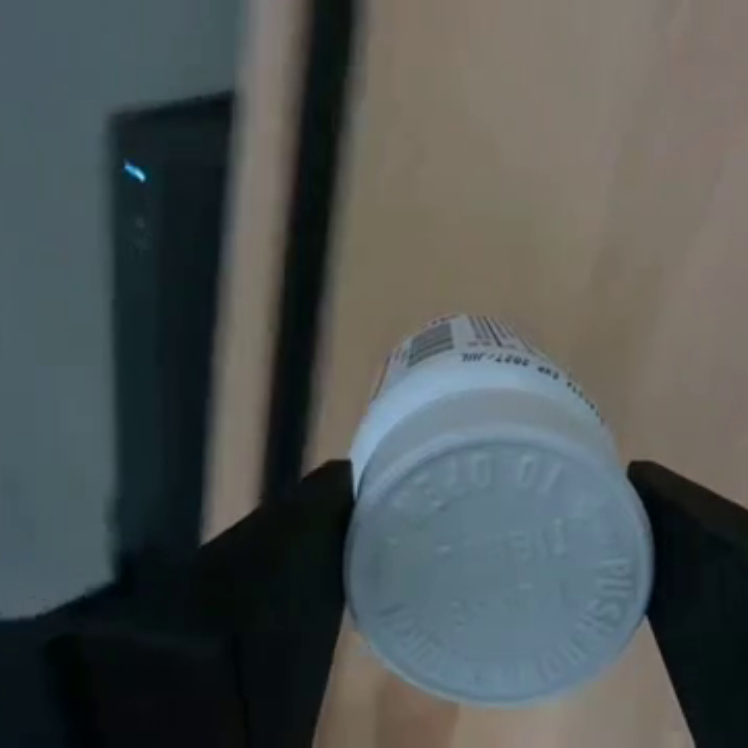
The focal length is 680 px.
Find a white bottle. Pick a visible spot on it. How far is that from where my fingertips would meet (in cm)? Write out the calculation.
Where the fingertips would meet: pixel (501, 498), depth ≈ 11.0 cm
White bottle: pixel (501, 532), depth ≈ 9.1 cm
Forward = object depth − fingertip depth = 9.1 − 11.0 = -1.9 cm
Right of the fingertips ≈ -0.2 cm
Down from the fingertips ≈ 0.2 cm
Distance = √(forward² + right² + down²) = √((-1.9)² + (-0.2)² + 0.2²) = 1.9 cm
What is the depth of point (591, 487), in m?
0.089
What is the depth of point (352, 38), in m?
0.177
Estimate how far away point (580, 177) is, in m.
0.177
